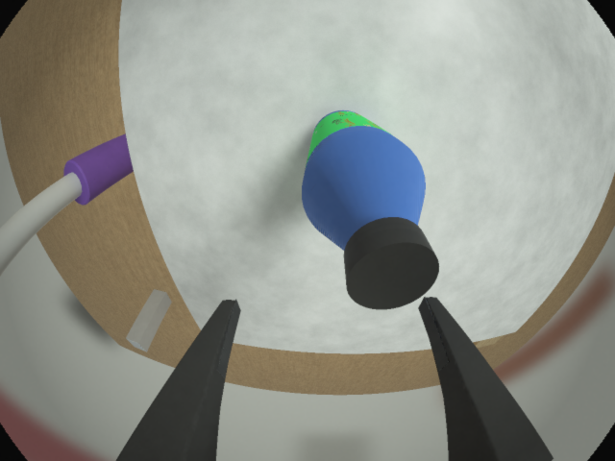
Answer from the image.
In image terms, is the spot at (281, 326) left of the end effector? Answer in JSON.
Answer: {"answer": true}
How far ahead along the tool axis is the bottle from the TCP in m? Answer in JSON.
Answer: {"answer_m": 0.008}
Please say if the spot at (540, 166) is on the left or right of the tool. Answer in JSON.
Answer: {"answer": "right"}
